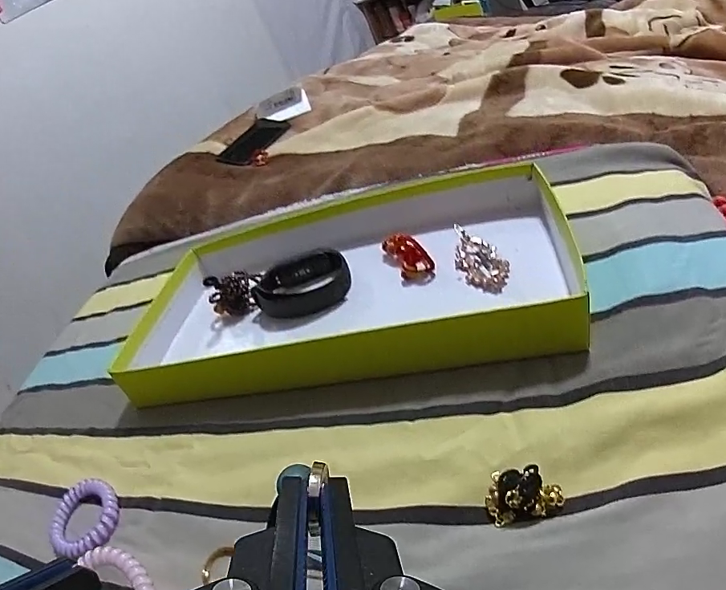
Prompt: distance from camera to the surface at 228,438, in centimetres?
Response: 24.3 cm

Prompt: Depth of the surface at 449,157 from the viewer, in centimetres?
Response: 59.3 cm

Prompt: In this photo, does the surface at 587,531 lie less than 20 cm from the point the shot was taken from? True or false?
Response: true

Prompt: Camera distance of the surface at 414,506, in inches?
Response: 7.1 in

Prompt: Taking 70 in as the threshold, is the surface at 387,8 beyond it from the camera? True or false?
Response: true

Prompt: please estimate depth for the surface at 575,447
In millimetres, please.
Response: 176 mm

